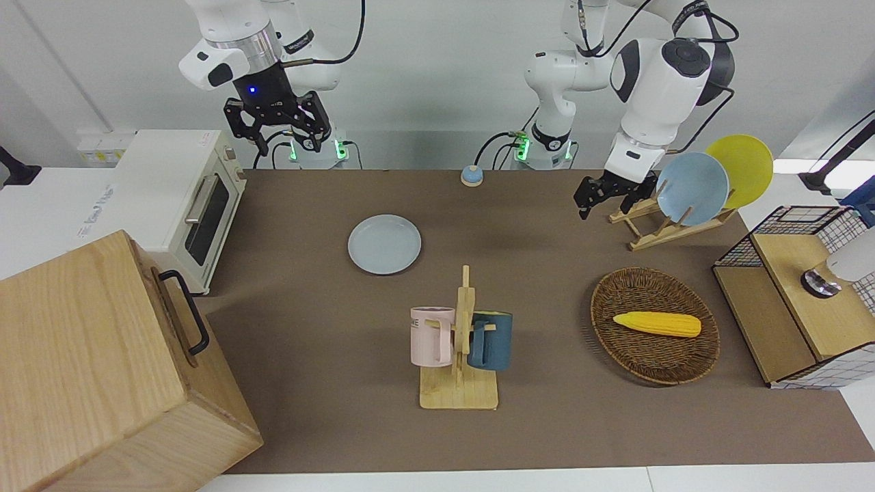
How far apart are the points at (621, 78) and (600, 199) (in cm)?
21.7
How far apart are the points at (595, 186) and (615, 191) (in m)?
0.045
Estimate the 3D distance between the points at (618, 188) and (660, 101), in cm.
20.2
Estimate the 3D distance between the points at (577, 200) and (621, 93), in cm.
20.8
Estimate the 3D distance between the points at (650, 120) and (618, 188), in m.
0.169
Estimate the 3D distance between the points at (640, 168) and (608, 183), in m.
0.108
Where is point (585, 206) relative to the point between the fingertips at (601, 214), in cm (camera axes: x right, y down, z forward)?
-5.1, -1.2, -4.9
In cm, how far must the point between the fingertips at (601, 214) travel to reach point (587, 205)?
7.3
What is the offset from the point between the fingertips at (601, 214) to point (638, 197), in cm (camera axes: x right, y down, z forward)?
6.0, -3.0, -3.1
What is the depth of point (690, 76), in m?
0.582
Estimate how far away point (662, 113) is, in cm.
62.3
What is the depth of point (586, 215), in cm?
83.7
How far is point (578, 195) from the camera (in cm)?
81.2
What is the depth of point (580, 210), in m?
0.837
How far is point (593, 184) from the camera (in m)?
0.769
